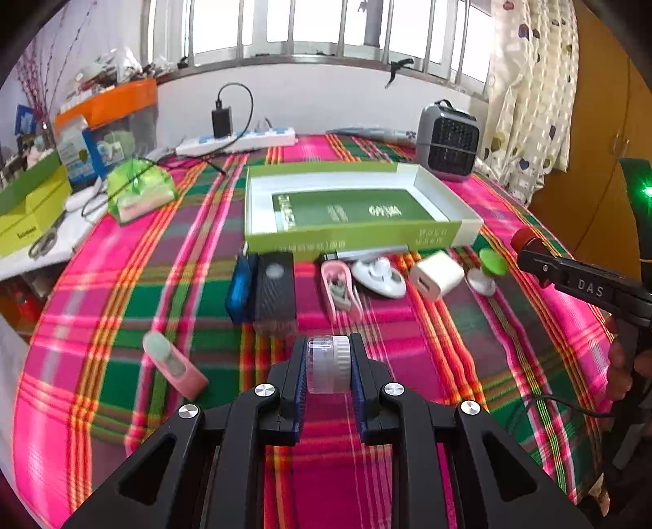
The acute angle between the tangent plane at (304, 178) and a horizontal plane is 83 deg.
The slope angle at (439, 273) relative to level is 5 deg.
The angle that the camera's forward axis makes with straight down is 47 deg.
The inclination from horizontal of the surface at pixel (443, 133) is 85 deg.
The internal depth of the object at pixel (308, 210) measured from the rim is 0.03 m.
